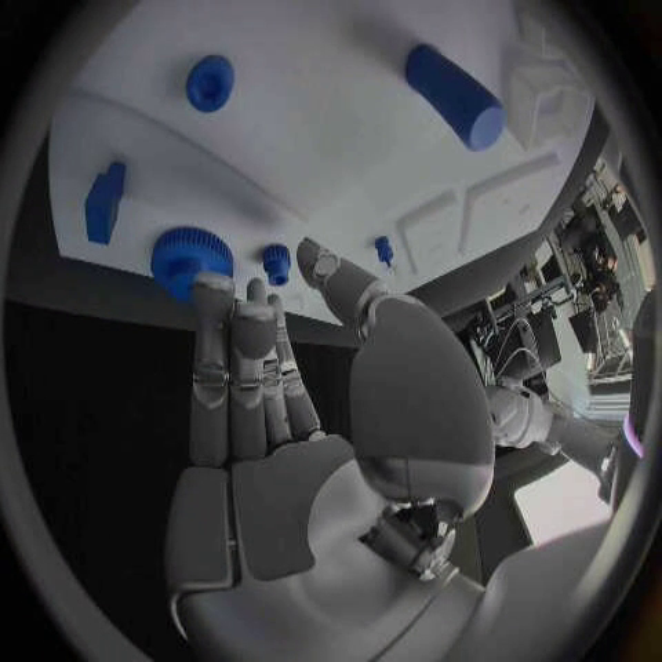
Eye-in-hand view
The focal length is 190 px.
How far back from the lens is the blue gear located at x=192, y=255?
The camera is 99 mm from the blue gear located at x=192, y=255.
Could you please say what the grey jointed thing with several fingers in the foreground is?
A robotic hand
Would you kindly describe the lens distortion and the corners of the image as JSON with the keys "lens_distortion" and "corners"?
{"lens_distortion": "strong fisheye", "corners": "dark"}
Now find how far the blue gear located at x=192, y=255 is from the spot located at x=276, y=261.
About 58 mm.
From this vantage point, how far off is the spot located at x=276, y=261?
The spot located at x=276, y=261 sits about 126 mm away.
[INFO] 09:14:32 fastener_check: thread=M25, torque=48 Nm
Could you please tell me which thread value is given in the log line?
M25
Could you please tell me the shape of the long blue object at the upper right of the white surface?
A cylinder
